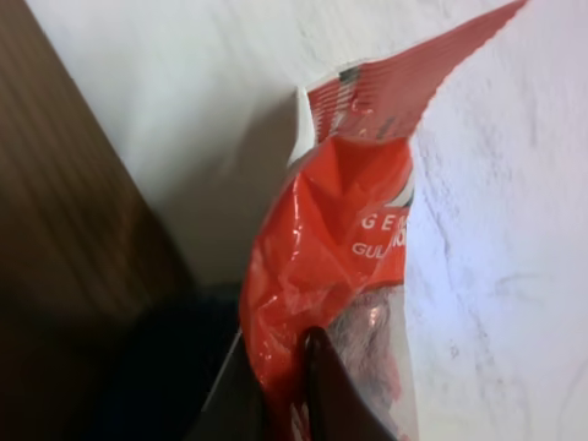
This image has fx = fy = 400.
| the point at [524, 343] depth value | 20.6 cm |
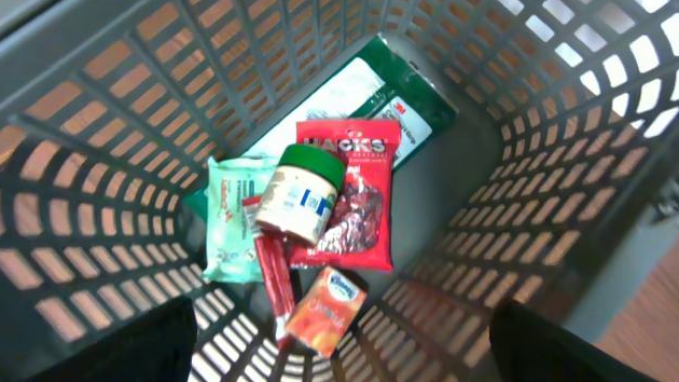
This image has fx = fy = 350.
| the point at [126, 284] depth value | 24.4 cm |
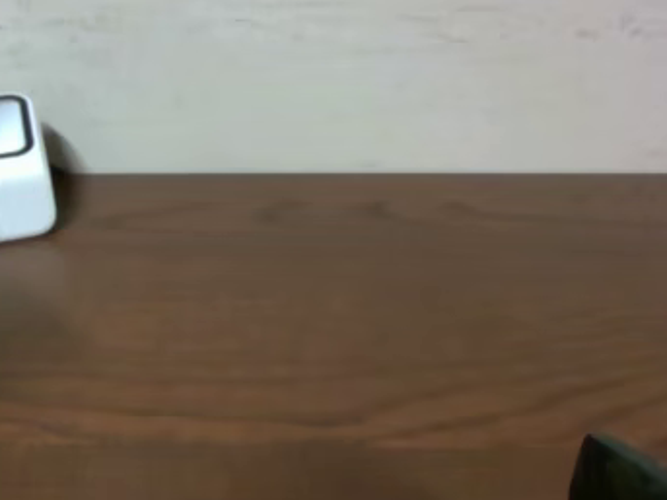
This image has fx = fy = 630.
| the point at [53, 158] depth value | 57.8 cm |
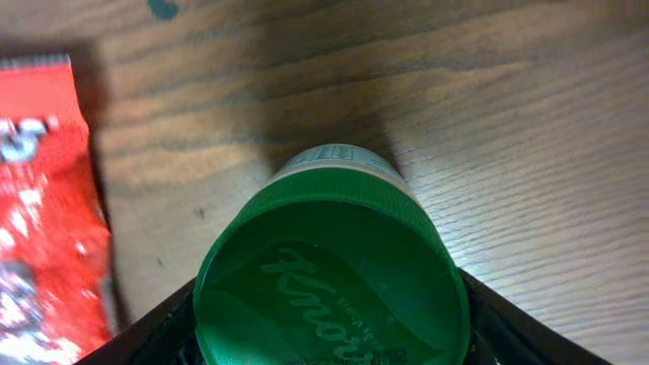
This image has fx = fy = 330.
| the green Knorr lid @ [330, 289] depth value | 7.6 cm |
